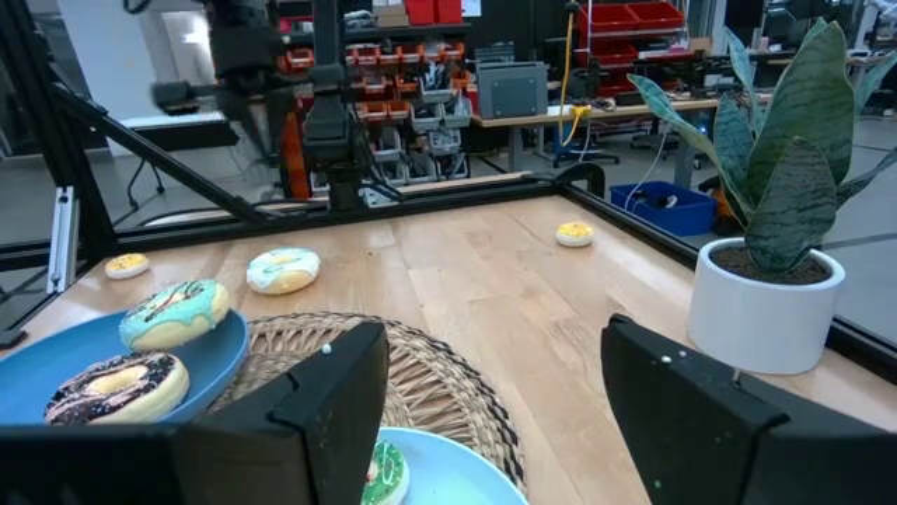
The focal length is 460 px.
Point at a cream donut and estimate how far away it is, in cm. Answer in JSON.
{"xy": [285, 268], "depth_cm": 51.6}
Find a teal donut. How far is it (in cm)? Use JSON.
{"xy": [182, 302], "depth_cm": 36.1}
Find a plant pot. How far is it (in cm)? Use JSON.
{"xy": [758, 321], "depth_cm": 32.8}
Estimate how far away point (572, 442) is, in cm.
29.3
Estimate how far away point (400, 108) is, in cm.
229.0
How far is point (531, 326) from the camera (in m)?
0.423
